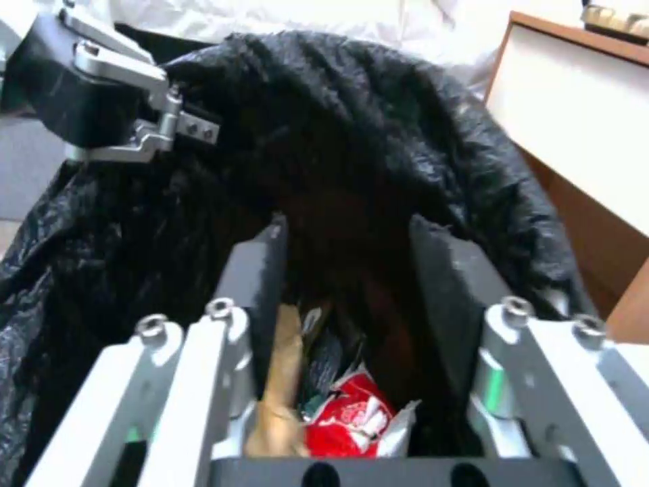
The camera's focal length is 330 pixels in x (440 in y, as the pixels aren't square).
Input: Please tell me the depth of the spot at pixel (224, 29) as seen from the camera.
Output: 55.6 centimetres
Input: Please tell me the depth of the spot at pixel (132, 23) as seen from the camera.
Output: 52.0 centimetres
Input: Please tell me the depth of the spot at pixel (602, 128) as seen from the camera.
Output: 50.8 centimetres
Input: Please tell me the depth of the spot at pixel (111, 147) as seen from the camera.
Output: 15.7 centimetres
